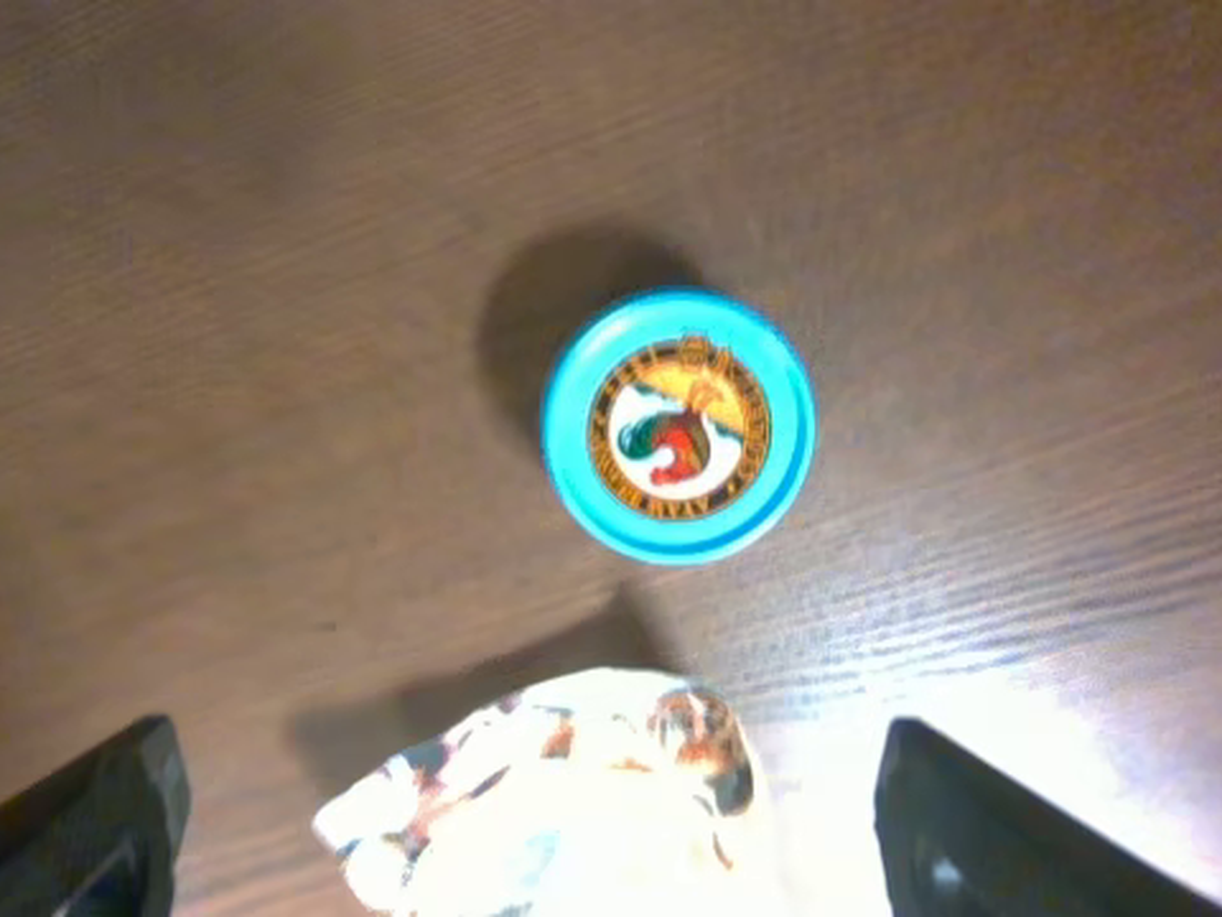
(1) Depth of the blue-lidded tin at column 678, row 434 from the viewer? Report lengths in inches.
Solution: 8.8 inches, roughly.
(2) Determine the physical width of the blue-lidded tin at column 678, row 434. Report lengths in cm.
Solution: The blue-lidded tin at column 678, row 434: about 7.3 centimeters.
